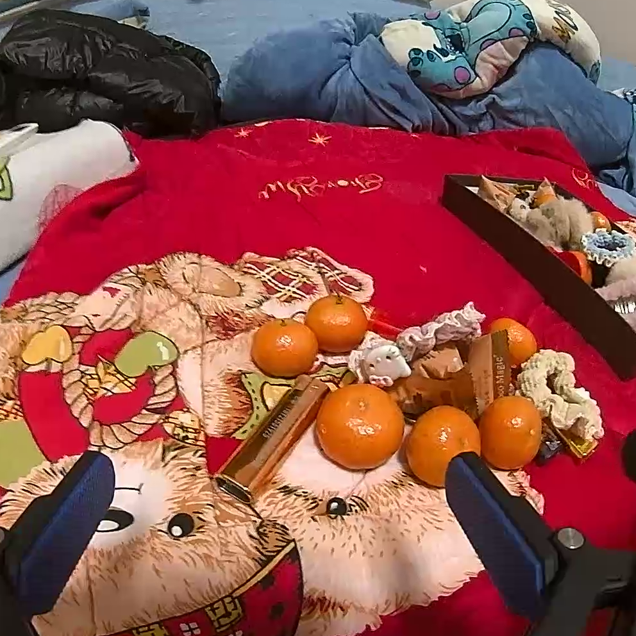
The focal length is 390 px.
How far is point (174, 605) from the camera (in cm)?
12.5
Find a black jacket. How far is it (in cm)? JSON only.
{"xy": [67, 72], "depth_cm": 49.2}
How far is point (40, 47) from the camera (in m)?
0.46
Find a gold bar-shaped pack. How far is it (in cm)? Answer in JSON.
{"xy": [276, 443], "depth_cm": 18.4}
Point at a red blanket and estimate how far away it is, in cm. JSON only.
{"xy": [343, 200], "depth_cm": 42.6}
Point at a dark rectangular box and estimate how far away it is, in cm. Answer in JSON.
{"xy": [535, 264], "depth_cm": 30.4}
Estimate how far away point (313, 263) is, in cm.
31.7
